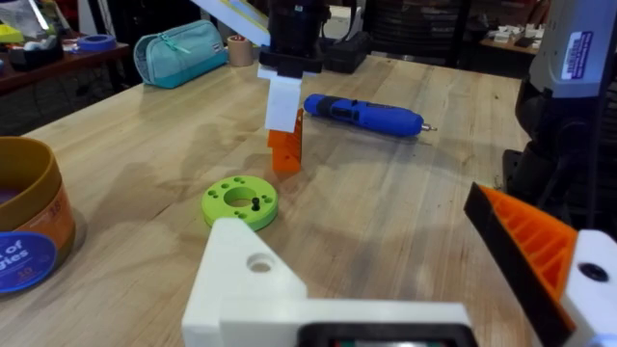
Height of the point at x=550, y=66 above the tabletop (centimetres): 17.9
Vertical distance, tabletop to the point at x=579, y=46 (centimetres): 20.2
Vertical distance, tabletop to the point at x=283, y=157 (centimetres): 2.4
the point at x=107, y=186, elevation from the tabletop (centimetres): 0.0
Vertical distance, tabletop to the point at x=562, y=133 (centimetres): 12.1
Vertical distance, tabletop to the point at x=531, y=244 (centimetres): 21.1
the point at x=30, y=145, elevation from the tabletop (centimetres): 9.0
